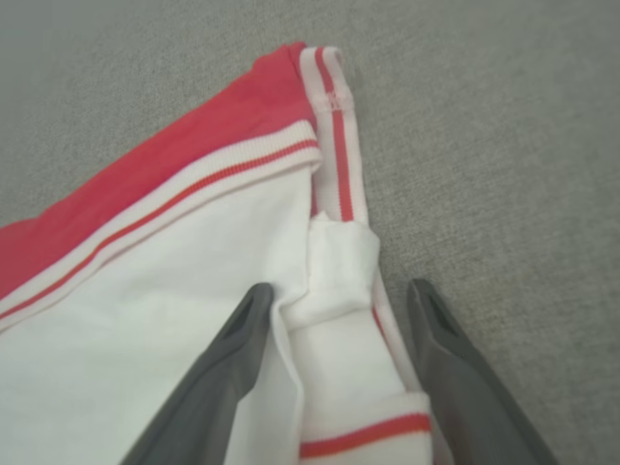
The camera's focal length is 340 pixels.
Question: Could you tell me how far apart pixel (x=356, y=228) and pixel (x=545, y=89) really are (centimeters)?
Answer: roughly 6.4 cm

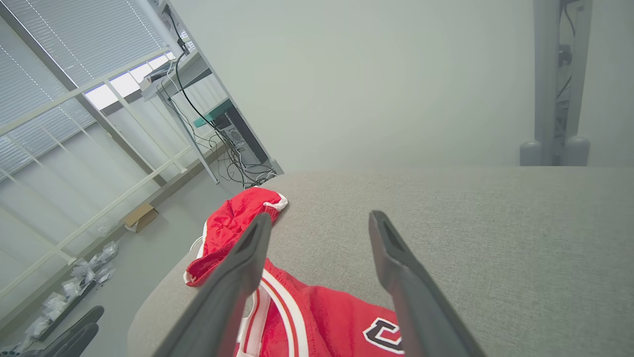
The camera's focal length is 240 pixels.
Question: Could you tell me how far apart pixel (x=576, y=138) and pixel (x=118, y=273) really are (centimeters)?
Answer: roughly 206.2 cm

